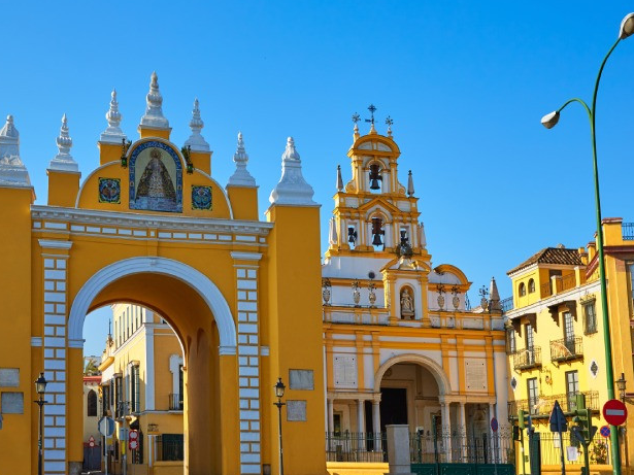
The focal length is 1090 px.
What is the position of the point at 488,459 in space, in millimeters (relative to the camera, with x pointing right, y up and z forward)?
(8115, -10514, 51982)

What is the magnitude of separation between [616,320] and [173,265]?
20663mm

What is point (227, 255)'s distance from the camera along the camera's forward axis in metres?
31.6

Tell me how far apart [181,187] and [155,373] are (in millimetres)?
19019

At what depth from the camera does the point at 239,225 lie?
103ft

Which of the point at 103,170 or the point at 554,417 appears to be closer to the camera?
the point at 554,417

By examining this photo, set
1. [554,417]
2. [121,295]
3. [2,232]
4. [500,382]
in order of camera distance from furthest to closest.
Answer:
[500,382]
[121,295]
[2,232]
[554,417]

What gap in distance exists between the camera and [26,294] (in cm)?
2881

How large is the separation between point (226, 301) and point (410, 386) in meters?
27.1

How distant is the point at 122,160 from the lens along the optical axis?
3083 cm

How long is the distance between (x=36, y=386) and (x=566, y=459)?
83.9 ft

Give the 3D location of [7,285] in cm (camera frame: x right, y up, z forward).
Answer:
(-816, -128, 2866)

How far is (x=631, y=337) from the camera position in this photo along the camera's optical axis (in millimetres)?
43557

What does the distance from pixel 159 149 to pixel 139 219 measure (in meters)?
2.22

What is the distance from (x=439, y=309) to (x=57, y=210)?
29.0 metres

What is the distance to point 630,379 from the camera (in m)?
43.3

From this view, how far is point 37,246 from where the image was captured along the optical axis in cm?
2938

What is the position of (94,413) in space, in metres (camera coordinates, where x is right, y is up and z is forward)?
(-15.07, -11.93, 73.60)

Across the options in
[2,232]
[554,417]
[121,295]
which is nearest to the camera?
[554,417]

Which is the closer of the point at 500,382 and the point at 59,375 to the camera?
the point at 59,375

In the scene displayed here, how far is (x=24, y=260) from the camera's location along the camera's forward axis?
28.9 m

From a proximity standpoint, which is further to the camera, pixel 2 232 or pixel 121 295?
pixel 121 295

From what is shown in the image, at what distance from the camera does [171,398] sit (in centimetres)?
4854
